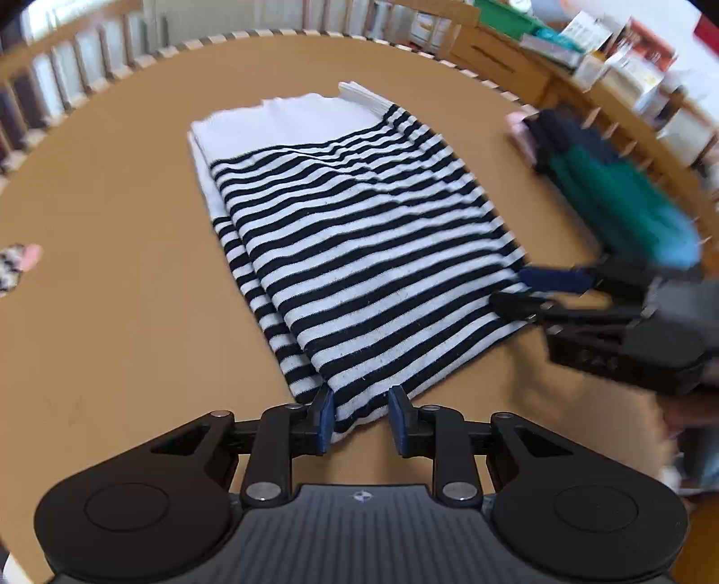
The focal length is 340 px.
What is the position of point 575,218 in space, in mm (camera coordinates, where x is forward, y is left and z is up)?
(358, -273, 114)

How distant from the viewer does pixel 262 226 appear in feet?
0.691

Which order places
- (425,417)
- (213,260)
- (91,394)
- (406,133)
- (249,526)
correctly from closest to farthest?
(249,526) → (425,417) → (91,394) → (213,260) → (406,133)

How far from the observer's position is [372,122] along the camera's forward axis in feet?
1.002

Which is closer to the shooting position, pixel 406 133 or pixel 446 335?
pixel 446 335

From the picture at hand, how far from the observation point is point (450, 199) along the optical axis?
0.876 feet

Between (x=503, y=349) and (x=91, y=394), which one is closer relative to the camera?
(x=91, y=394)

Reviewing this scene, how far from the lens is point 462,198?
270 mm

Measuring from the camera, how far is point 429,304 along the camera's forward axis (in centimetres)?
21.4

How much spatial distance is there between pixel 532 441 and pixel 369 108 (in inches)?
13.67

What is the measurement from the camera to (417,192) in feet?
0.865

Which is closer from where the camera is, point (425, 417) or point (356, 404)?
point (425, 417)

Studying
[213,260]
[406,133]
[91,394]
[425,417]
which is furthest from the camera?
[406,133]

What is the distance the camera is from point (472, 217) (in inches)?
10.35

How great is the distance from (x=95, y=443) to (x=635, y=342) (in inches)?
11.65

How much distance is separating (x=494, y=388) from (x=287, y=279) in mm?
150

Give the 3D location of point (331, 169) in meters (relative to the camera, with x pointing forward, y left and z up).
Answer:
(0.249, 0.025, 0.109)

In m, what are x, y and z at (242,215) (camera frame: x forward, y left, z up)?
(0.211, 0.082, 0.062)

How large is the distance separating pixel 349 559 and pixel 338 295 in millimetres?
164

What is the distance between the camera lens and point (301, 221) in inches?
8.64

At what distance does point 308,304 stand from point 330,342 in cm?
2.7

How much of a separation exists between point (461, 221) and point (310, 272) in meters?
0.134

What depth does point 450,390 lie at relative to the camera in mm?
199
